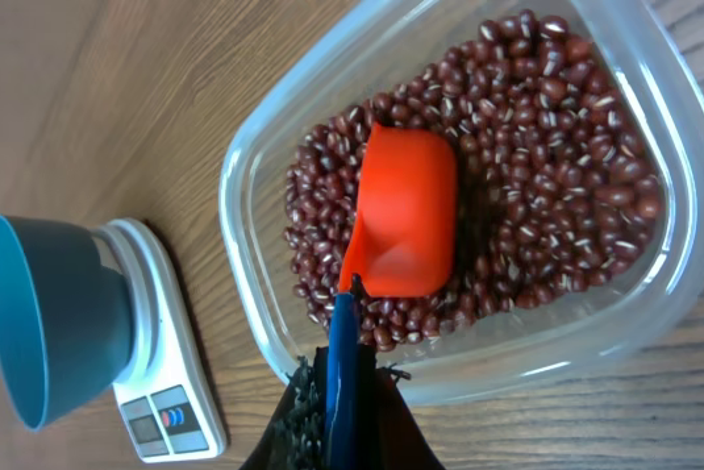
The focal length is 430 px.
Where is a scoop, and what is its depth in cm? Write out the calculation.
Location: (400, 252)
Endpoints: (392, 296), (415, 130)
Apparent size = √((415 - 392)² + (296 - 130)²) = 168 px
Physical size ≈ 5.6 cm
Distance = focal length · physical size / apparent size = 430 · 5.6 / 168 = 14.3 cm
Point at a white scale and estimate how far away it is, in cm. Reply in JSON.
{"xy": [163, 394], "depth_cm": 35.7}
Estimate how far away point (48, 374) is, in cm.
27.6
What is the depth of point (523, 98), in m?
0.134
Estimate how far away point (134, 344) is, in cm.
34.0
